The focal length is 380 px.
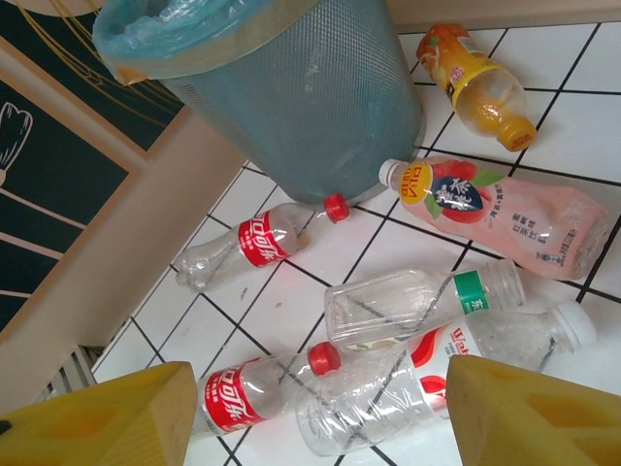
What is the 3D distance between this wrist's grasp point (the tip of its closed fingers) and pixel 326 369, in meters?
0.260

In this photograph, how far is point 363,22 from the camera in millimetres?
328

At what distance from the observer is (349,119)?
37.1cm

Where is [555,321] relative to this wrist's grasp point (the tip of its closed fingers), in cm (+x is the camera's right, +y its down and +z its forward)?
(17.0, 2.5, 17.3)

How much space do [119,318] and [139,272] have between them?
90mm

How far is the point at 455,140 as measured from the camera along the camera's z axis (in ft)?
1.446

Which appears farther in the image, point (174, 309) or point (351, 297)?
point (174, 309)

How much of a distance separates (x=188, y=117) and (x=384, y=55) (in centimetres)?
39.2

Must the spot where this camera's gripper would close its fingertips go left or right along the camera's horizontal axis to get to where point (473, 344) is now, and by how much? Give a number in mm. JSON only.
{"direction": "right", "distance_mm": 112}

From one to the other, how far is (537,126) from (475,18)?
9.30 inches

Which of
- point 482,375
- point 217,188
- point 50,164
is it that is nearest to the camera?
point 482,375

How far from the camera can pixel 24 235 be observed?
541 millimetres

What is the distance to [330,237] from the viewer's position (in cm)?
46.8

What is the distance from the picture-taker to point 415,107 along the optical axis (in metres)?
0.438

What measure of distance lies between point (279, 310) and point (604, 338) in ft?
1.001

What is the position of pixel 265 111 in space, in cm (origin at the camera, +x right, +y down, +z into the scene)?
(-4.0, -11.3, 34.3)

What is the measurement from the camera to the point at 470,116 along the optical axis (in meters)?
0.402

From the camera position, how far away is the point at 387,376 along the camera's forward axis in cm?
28.9

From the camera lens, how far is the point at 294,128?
1.194 ft

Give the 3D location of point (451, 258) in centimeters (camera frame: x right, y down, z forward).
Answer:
(13.8, 2.1, 37.2)

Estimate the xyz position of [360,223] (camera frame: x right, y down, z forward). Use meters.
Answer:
(0.059, -0.016, 0.453)

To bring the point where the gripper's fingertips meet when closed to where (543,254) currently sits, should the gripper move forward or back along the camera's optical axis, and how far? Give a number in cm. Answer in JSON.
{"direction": "forward", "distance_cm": 18.7}

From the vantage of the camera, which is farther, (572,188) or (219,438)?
(219,438)

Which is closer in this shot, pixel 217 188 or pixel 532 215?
pixel 532 215

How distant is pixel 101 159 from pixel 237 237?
0.918 ft

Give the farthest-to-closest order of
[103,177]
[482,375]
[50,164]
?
[103,177] > [50,164] > [482,375]

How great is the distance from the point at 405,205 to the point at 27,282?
553mm
